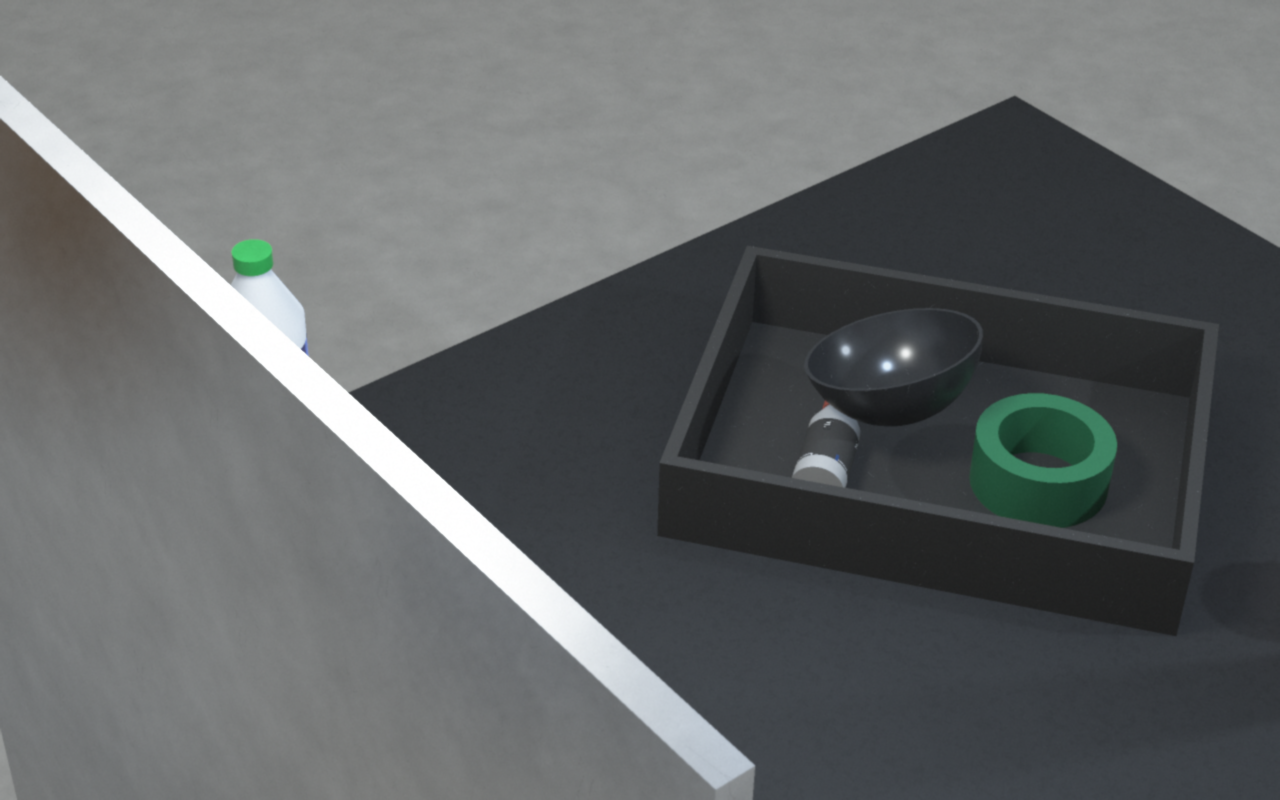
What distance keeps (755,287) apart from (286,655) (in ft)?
2.693

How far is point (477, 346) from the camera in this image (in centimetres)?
191.4

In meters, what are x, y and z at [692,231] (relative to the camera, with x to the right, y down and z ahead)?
(0.085, -0.273, 3.599)

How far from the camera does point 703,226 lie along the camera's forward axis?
3611 millimetres

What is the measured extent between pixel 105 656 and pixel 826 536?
543mm

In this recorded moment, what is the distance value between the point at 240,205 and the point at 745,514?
2.116 metres

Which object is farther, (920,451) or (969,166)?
(969,166)

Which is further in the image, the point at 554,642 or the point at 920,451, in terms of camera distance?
the point at 920,451

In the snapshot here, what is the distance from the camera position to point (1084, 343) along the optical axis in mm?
1866

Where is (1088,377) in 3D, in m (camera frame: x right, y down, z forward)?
(0.381, -0.019, 1.886)

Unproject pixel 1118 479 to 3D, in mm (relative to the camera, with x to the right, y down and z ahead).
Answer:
(386, 64, 1788)

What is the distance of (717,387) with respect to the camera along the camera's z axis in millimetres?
1819

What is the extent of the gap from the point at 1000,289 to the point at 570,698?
3.347 ft

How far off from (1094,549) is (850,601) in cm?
18.6

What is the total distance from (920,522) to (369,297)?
6.281ft

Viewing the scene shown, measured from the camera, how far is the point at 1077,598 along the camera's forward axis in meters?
1.656

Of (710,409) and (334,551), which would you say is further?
(710,409)

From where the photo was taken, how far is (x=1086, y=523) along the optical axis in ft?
5.726

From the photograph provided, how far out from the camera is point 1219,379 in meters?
1.897

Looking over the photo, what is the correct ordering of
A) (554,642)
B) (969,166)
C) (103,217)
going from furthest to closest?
(969,166) > (103,217) > (554,642)

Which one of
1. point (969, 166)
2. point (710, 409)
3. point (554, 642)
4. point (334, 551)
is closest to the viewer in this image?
point (554, 642)

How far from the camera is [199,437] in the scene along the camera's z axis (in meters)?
1.165

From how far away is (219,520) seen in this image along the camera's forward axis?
119.1cm
